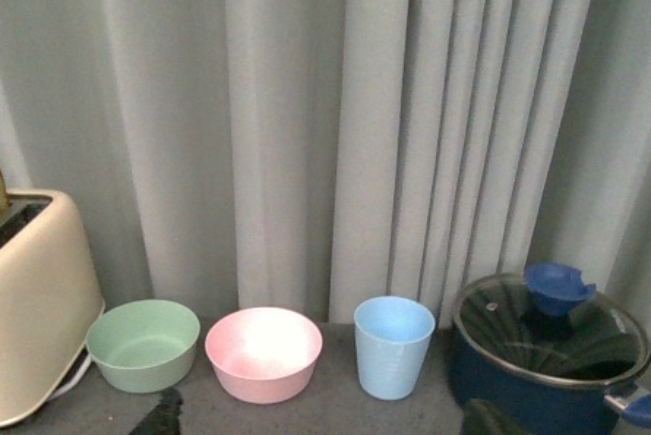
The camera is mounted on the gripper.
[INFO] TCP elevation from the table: 32.4 cm
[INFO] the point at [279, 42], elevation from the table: 30.7 cm
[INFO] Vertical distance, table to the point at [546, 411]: 4.6 cm
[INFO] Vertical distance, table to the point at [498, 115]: 24.5 cm
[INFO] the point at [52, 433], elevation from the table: 0.0 cm
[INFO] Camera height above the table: 39.7 cm
